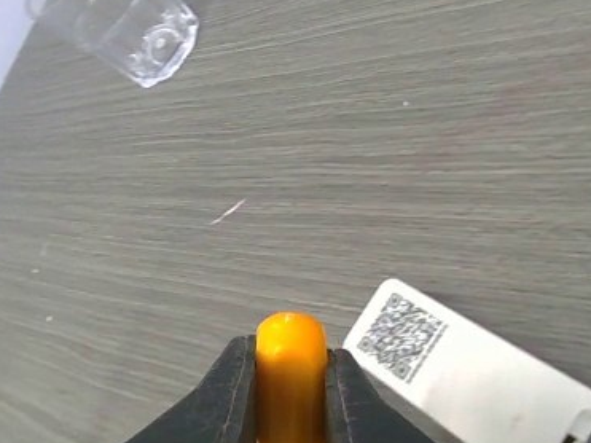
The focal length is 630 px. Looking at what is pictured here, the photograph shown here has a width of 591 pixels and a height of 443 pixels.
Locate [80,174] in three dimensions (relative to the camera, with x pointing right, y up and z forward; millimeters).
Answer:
(-161, 35, 475)

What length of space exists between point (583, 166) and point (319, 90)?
0.513 feet

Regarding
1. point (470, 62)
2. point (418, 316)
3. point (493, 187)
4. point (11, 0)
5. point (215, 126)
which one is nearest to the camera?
point (418, 316)

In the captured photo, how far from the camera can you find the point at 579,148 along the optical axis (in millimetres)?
238

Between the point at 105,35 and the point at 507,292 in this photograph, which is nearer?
the point at 507,292

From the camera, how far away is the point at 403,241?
26.8 cm

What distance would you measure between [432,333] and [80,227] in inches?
11.94

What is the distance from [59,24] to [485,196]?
0.30m

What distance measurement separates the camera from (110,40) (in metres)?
0.43

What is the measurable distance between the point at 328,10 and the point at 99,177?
201mm

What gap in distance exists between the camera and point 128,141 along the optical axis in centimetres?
45.2

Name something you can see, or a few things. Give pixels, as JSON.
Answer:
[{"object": "clear cup", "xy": [118, 19]}]

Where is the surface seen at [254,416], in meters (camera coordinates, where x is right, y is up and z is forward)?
(-0.008, -0.036, 0.114)

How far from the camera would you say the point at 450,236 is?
0.26 metres

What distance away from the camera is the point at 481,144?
0.875ft

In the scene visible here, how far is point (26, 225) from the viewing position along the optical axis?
0.49 meters

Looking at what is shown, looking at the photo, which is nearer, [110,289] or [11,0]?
[110,289]

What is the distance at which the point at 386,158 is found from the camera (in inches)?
11.65
